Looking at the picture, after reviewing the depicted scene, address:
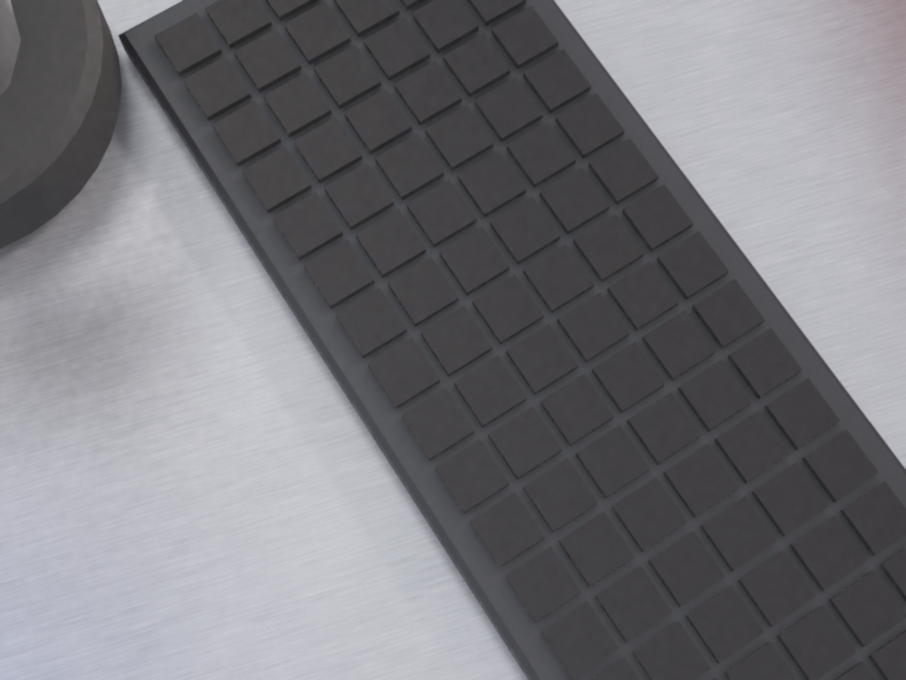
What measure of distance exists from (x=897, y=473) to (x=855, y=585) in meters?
0.038

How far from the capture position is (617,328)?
42.0 cm

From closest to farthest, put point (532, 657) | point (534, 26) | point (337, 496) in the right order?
point (532, 657)
point (337, 496)
point (534, 26)

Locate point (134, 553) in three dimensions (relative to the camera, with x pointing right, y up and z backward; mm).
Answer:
(-97, -65, -415)

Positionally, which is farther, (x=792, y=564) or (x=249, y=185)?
(x=249, y=185)

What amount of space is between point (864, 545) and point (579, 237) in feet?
0.416

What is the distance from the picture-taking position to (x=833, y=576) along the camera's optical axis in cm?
39.9

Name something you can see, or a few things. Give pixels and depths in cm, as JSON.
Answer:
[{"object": "keyboard", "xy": [547, 336], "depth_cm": 41.9}]

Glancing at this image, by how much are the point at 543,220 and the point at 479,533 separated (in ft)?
0.332

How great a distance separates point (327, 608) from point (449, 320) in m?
0.095

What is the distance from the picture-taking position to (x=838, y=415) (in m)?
0.416

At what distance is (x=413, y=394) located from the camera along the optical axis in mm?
413

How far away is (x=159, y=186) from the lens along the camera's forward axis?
45.0 cm

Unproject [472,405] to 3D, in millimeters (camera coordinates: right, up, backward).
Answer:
(6, -20, -413)

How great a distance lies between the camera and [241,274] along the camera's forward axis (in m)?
0.442

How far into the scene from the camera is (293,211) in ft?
1.411

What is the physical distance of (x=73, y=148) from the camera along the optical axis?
1.396 feet
